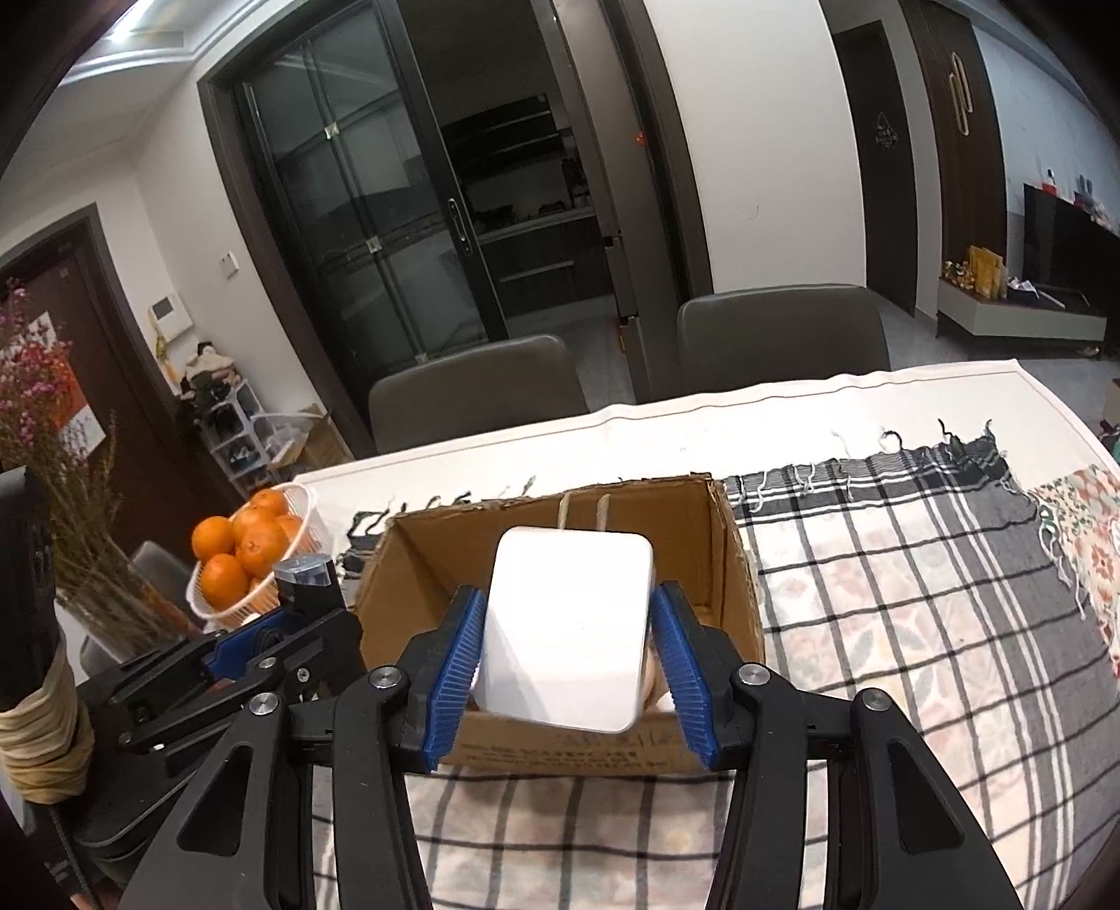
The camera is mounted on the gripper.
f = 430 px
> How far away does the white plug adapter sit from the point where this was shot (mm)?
107
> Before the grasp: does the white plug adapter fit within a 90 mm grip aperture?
yes
